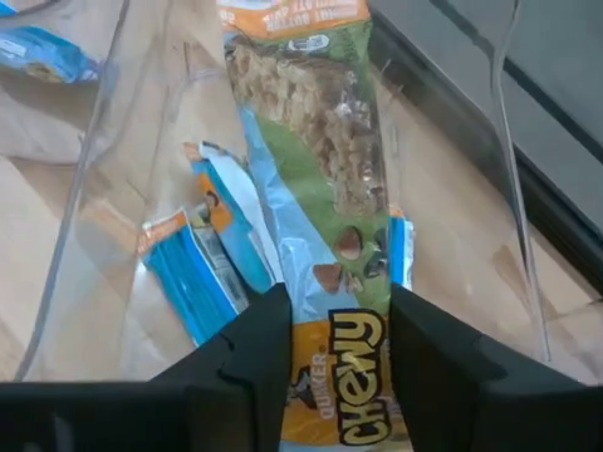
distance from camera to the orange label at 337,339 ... 97 millimetres
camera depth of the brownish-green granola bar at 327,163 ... 101 millimetres
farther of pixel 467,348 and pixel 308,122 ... Pixel 308,122
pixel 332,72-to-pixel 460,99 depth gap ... 190 millimetres
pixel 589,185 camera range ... 1487 millimetres
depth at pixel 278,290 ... 100 millimetres
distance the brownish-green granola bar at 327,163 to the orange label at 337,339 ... 43 millimetres
